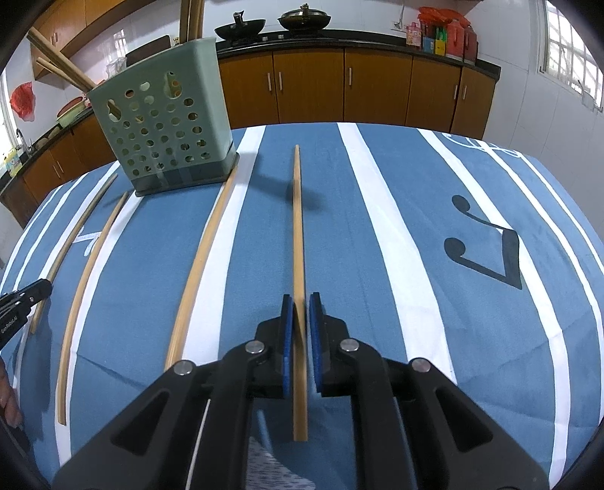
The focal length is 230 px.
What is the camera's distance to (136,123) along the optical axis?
0.156 meters

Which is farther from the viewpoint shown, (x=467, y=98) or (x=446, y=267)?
(x=467, y=98)

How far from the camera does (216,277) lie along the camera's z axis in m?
0.149

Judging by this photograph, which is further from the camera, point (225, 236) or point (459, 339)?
point (225, 236)

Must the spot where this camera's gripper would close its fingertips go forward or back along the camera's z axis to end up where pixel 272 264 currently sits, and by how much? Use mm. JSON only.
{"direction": "forward", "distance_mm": 25}

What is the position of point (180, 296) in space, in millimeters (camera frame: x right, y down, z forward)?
(-82, 35, 140)

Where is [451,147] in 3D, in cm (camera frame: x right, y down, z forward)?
(22.7, -14.8, 27.3)

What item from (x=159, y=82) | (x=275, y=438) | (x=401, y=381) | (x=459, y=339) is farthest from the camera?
(x=159, y=82)

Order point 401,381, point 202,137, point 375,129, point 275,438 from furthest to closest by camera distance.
point 375,129
point 202,137
point 275,438
point 401,381

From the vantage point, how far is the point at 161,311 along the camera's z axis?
13.2 cm

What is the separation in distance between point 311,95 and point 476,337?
1.356m

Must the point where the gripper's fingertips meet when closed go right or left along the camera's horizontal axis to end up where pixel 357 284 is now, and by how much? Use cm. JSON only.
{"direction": "right", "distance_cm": 3.4}

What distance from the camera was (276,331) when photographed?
0.090m

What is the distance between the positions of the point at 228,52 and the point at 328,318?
1.351 meters

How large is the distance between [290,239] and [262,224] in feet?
0.091

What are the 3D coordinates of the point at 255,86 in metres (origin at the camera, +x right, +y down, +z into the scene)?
(-0.250, -0.878, 1.037)

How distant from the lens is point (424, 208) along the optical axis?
0.185 m

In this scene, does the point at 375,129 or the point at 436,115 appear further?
the point at 436,115

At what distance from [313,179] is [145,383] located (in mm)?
217

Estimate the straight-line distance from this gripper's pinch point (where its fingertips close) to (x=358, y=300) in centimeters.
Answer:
3.4

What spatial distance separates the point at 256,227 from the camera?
0.178 metres

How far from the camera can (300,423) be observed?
0.089 m

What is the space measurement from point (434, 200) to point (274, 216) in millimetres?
150

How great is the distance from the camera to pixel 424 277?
14.0cm

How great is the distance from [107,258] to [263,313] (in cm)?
16.9

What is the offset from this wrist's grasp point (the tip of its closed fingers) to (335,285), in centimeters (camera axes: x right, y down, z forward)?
(2.0, -1.2, 1.3)

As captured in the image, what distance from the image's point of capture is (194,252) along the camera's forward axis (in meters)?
0.164
